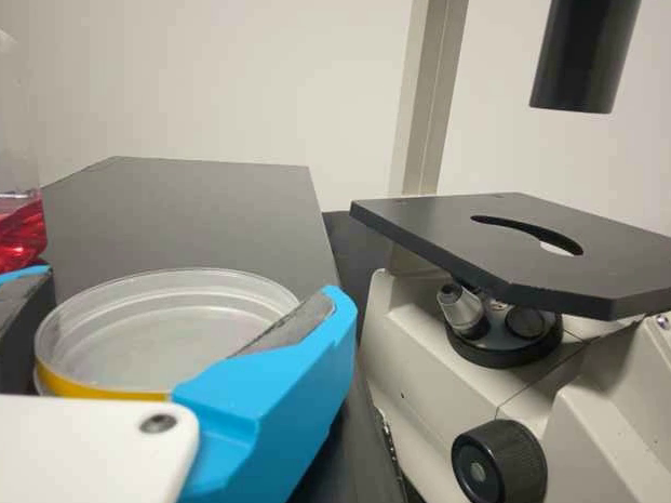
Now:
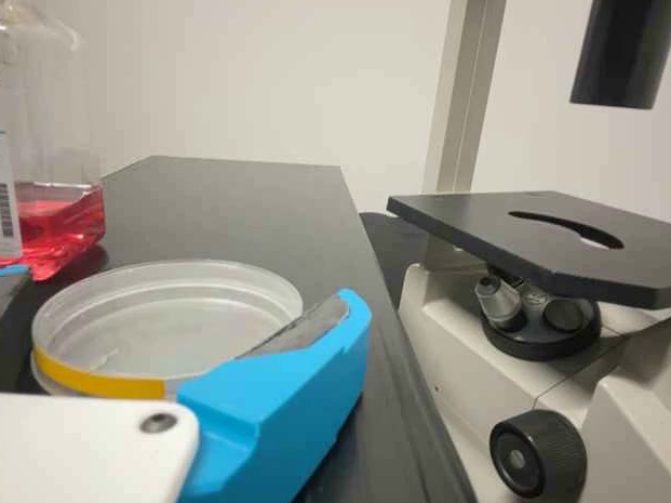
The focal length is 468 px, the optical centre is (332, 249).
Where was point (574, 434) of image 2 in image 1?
[534, 444]
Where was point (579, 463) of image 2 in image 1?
[539, 475]
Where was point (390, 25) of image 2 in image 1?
[362, 22]
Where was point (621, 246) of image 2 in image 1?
[582, 252]
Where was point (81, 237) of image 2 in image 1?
[20, 250]
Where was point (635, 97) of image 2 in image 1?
[593, 103]
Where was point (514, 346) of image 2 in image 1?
[477, 354]
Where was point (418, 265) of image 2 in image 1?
[383, 270]
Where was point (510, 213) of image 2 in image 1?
[473, 218]
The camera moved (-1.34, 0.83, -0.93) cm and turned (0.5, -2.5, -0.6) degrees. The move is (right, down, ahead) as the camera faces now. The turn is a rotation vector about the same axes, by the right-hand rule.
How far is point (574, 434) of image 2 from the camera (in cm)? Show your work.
Same point in image 1: (534, 444)
Lens distortion: small
Without the rotation = (534, 444) rotated by (-0.5, 2.5, 0.6) degrees = (557, 455)
Parallax in y = 455 - 434 = 21 px
Pixels from centre = 455 - 249 = 206 px
Depth = (focal length * move down - pixels from centre * move ahead) / parallax = (468 * 0.83 - 206 * (-0.93)) / 21 = (388.44 - (-191.58)) / 21 = 580.02 / 21 = 27.6 cm
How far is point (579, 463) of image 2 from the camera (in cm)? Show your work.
Same point in image 1: (539, 475)
Lens distortion: small
Without the rotation = (539, 475) rotated by (-0.5, 2.5, 0.6) degrees = (562, 487)
Parallax in y = 487 - 463 = 24 px
Pixels from centre = 487 - 249 = 238 px
Depth = (focal length * move down - pixels from centre * move ahead) / parallax = (468 * 0.83 - 238 * (-0.93)) / 24 = (388.44 - (-221.34)) / 24 = 609.78 / 24 = 25.4 cm
